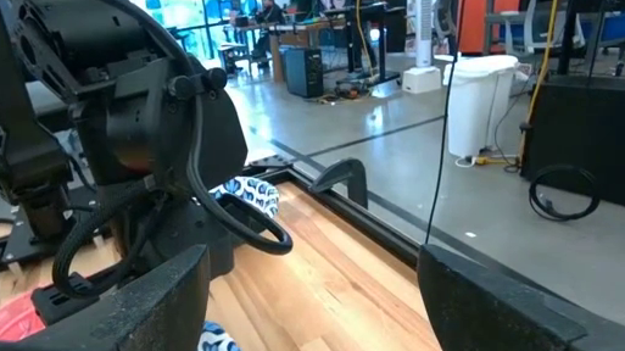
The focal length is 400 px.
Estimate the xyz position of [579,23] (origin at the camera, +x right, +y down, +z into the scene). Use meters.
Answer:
(2.184, -1.243, 3.465)

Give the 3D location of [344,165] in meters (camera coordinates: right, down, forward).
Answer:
(0.046, -0.015, 0.602)

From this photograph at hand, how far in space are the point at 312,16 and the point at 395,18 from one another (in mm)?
1007

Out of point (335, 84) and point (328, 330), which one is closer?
point (328, 330)

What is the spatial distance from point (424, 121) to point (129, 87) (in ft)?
11.675

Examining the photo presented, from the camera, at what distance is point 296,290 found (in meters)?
0.414

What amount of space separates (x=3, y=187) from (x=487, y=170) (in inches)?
101.87

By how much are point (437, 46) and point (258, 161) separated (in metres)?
4.568

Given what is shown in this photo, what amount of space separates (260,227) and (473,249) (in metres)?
1.702

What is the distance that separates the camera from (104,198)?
26.7 cm

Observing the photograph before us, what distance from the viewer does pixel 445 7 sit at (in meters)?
4.402

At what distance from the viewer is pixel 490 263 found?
1.729 metres

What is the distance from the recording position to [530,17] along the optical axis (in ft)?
11.634

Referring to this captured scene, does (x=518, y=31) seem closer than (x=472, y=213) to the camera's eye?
No

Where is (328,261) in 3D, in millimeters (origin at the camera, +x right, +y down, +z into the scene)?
(17, 100, 458)

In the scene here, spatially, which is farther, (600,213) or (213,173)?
(600,213)

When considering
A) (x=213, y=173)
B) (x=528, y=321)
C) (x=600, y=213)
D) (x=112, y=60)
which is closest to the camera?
(x=528, y=321)

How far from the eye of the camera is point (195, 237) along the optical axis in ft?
0.831

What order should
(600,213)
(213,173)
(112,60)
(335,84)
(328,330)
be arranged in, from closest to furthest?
(213,173) → (112,60) → (328,330) → (600,213) → (335,84)

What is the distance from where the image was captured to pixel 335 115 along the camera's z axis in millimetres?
4048

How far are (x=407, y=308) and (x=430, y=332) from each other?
0.033m

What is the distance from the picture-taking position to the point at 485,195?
2284 mm

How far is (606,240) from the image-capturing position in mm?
1809
